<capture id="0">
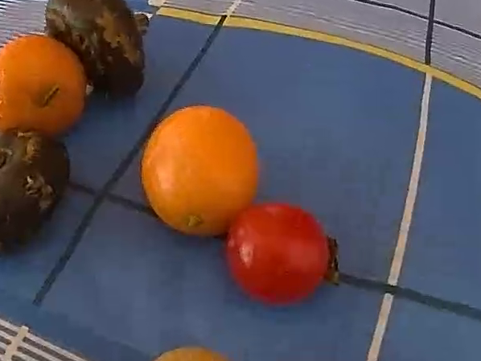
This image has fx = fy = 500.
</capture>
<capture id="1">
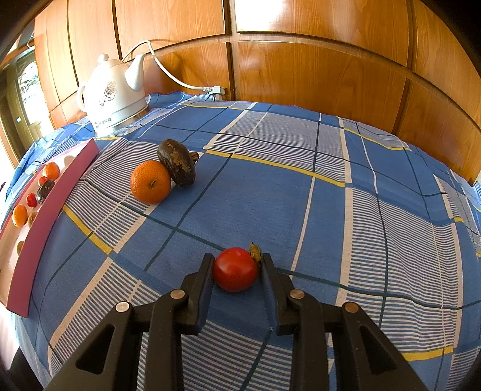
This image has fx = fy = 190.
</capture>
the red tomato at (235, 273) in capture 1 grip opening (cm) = 3
